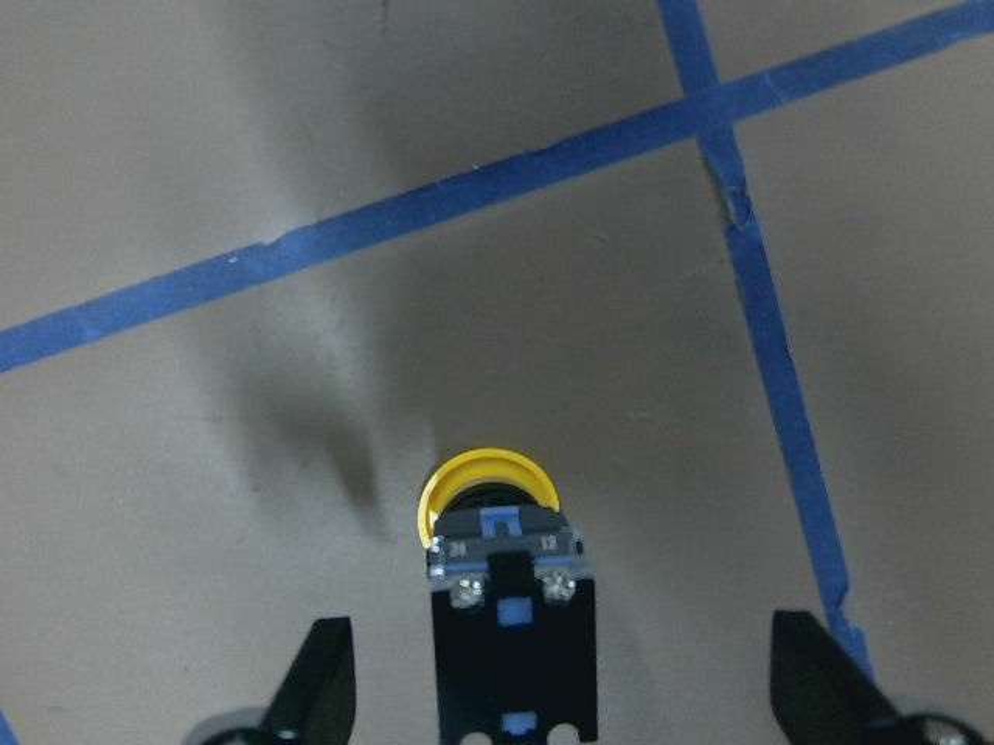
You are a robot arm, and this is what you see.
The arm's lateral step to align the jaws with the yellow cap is 0.8 inches left.
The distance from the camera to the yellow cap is 7.7 inches.
